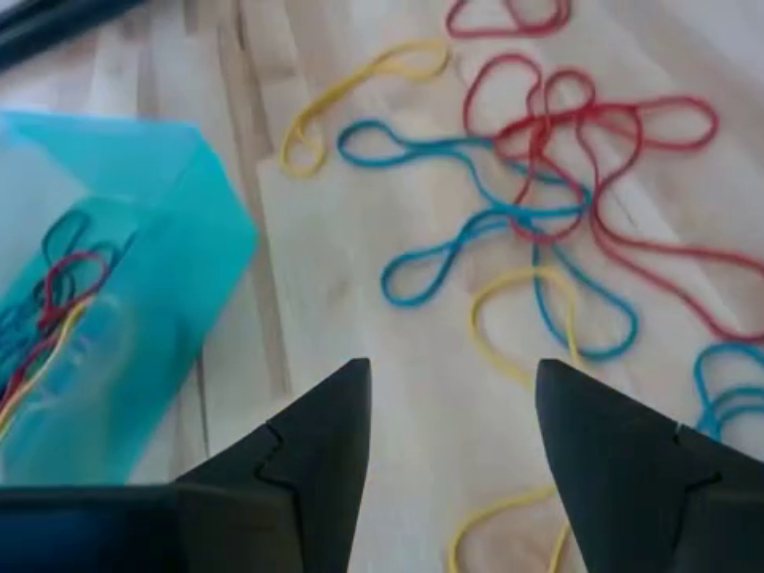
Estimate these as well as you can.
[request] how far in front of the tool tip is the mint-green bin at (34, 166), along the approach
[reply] 23.0cm.
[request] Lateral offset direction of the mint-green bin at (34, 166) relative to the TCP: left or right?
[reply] Left.
